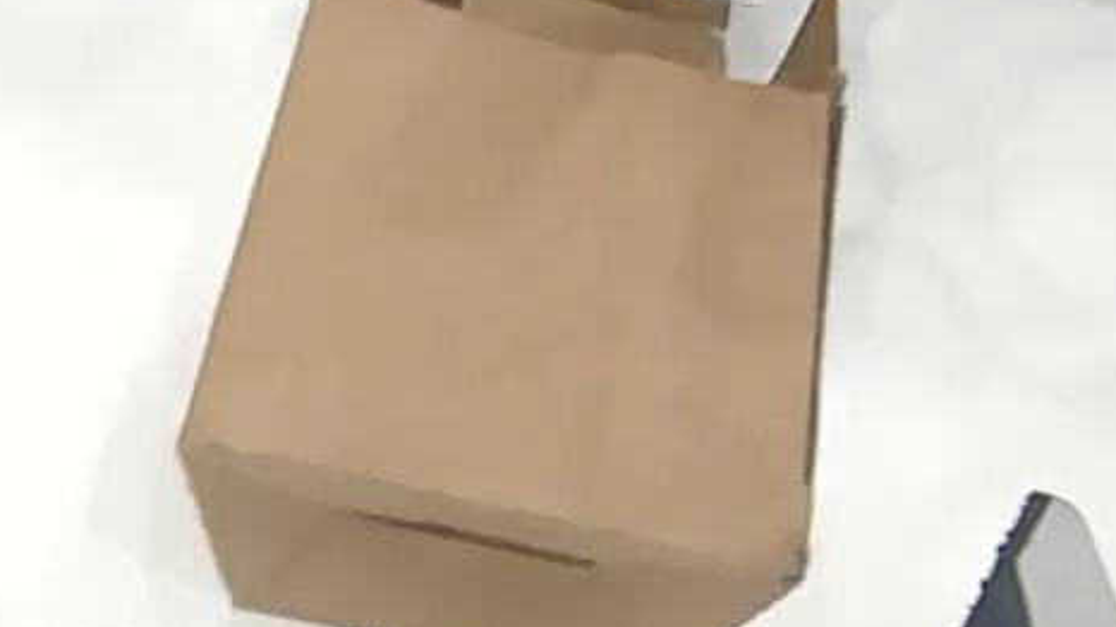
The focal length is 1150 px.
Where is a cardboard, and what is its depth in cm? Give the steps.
Position in the image: (506, 398)
Endpoints: (245, 220), (820, 349)
Size in pixels = sqrt((820 - 245)^2 + (349 - 220)^2) = 589 px
True size ≈ 8.1 cm
Distance from the camera = focal length * true size / size in pixels = 1150 * 8.1 / 589 = 15.8 cm
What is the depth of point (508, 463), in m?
0.147
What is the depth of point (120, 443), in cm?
22.8
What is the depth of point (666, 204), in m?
0.164
